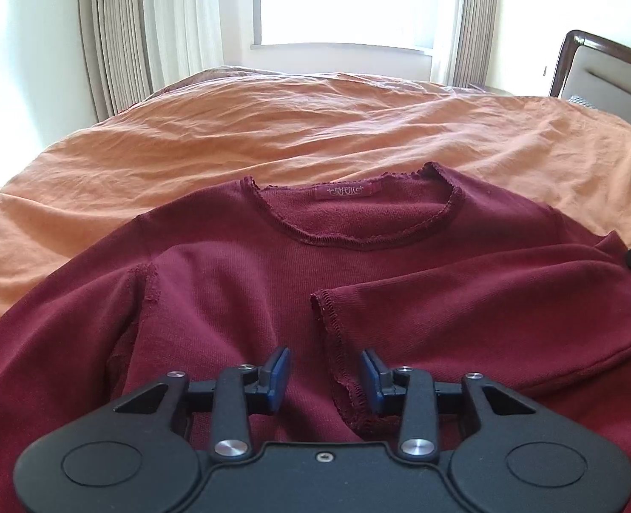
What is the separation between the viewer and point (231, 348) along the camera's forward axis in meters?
0.157

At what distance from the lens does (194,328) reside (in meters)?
0.149

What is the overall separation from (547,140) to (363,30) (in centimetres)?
260.9

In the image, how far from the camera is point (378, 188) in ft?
0.859

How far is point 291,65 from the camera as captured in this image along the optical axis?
2.157 metres

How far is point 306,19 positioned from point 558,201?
2.727 metres

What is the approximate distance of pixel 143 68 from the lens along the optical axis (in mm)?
1862

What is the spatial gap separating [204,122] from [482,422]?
41.2 centimetres

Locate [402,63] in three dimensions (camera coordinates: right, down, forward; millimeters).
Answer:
(693, -1604, 2208)

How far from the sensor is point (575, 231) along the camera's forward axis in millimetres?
241

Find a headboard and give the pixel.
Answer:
(611, 72)

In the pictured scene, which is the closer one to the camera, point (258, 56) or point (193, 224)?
point (193, 224)

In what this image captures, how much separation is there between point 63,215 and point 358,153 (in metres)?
0.314

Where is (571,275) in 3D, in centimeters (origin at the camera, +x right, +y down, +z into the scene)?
(18.4, 0.9, 17.4)

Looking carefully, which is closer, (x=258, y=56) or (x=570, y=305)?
(x=570, y=305)

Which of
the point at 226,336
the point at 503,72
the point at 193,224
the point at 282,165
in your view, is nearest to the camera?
the point at 226,336

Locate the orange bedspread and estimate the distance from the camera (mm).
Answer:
[279, 127], 365 mm

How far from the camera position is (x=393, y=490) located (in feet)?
0.147

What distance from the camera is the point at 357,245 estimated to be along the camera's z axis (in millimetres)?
218
